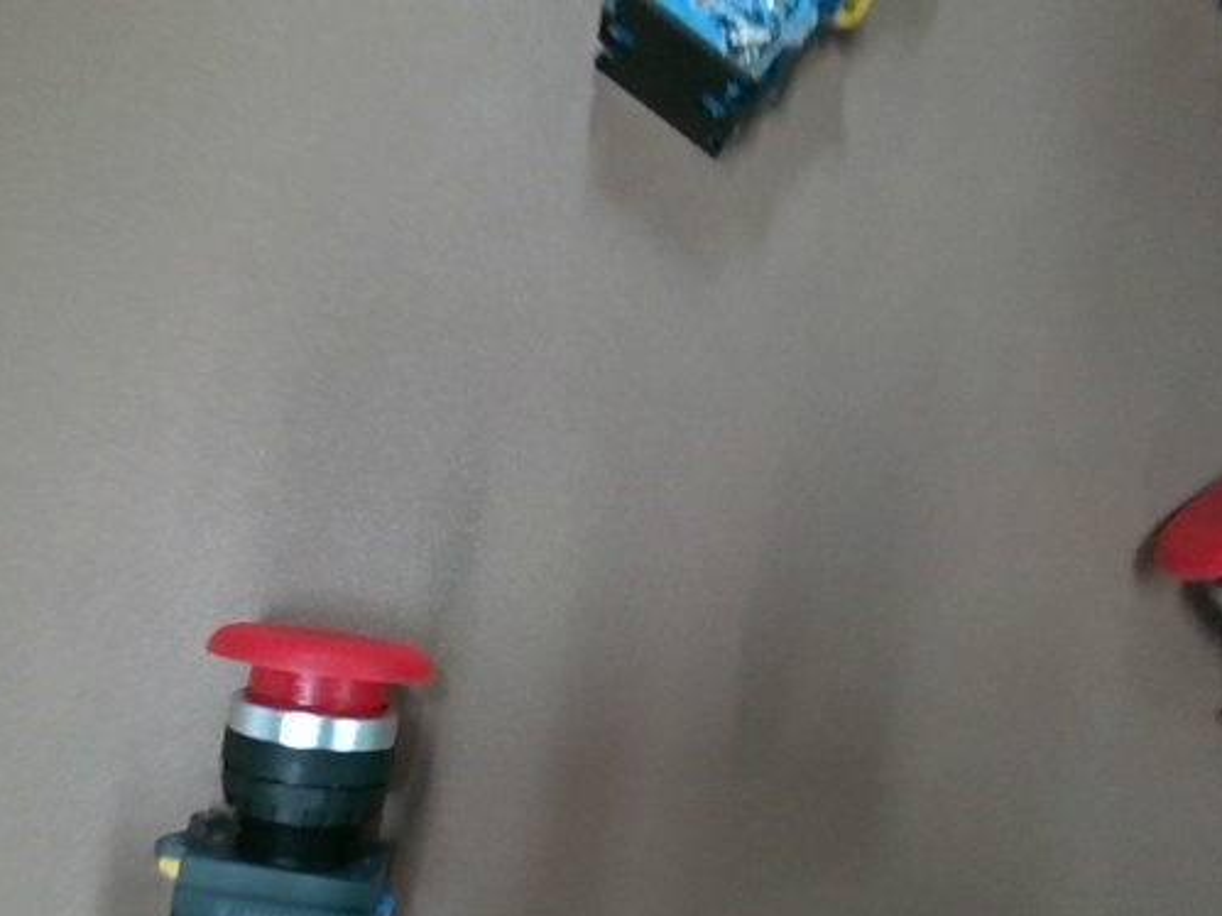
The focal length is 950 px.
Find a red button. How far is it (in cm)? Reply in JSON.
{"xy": [322, 672], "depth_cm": 15.8}
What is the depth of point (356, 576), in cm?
19.0
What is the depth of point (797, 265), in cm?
19.7
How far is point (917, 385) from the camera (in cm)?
19.6
